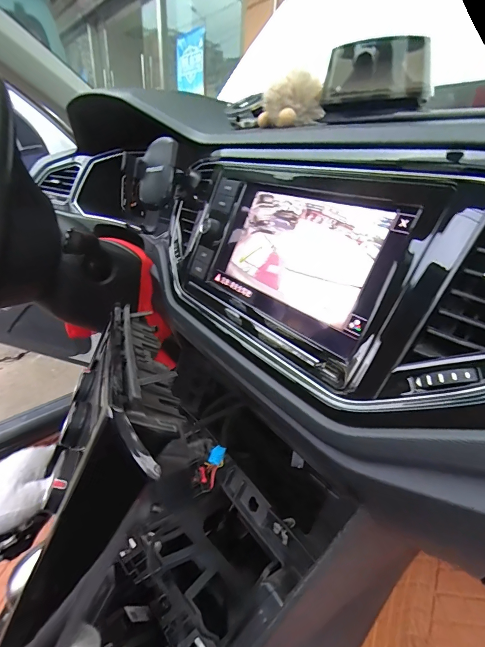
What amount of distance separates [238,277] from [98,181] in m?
0.515

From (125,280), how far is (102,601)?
38.2 centimetres

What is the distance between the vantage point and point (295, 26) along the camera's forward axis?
3.847 ft

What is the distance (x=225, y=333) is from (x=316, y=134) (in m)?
0.184

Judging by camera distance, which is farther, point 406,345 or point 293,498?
point 293,498

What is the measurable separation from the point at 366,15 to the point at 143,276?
4.633 ft

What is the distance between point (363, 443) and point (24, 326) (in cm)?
121.9

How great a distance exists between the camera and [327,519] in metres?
0.308

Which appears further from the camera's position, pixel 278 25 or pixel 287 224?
pixel 278 25

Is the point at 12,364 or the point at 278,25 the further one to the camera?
the point at 12,364

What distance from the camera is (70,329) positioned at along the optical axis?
65.3 cm

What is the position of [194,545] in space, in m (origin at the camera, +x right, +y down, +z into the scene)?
(-0.060, 0.276, 0.434)

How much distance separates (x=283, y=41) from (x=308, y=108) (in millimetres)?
1111

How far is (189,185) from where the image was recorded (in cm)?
40.5

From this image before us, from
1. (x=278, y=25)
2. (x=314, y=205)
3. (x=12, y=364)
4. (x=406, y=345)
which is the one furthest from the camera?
(x=12, y=364)

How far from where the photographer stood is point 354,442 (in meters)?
0.212

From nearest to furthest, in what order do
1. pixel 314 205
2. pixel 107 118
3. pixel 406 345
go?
pixel 406 345 < pixel 314 205 < pixel 107 118

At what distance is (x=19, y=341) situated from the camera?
1.191 metres

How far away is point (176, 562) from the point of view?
417 millimetres

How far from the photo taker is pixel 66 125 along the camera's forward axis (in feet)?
2.740

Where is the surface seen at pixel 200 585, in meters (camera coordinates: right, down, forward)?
(-0.048, 0.294, 0.392)

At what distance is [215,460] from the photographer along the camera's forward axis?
33.7cm

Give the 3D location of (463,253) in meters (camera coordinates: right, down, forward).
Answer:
(0.121, -0.039, 0.192)
